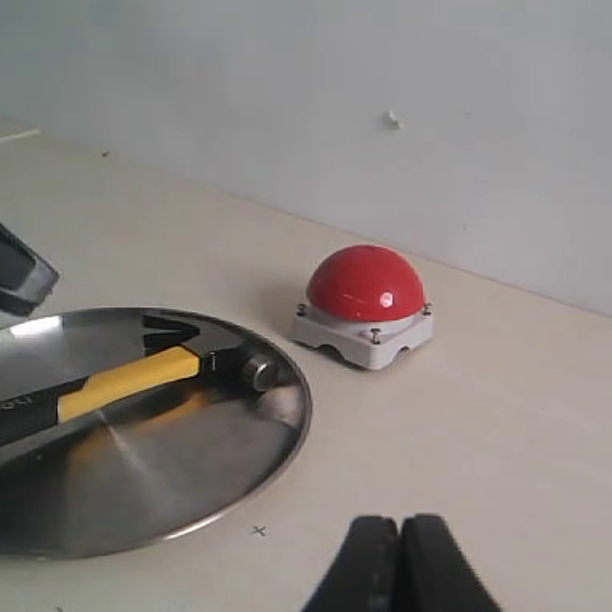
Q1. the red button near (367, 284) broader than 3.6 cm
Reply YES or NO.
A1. YES

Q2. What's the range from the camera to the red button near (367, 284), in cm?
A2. Approximately 58.3 cm.

